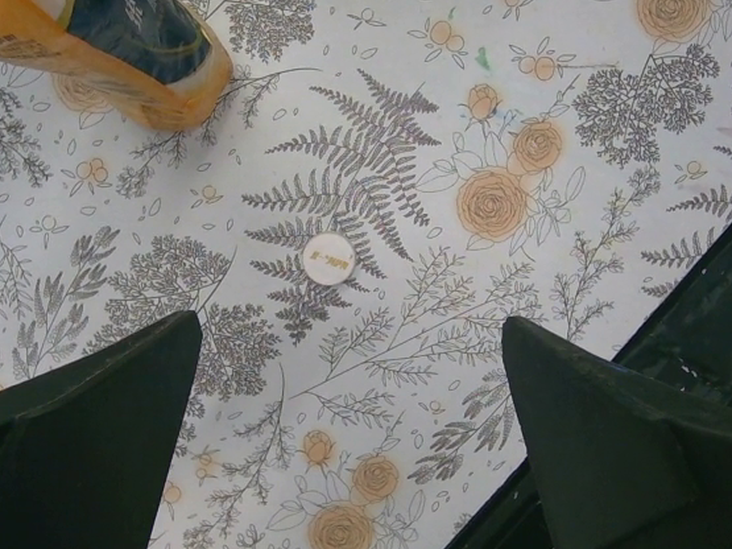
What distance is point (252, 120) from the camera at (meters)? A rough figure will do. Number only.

0.29

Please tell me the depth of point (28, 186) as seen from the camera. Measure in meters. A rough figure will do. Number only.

0.29

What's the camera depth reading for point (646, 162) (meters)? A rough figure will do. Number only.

0.29

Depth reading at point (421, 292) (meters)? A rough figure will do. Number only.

0.30

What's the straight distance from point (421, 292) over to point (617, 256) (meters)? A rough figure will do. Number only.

0.11

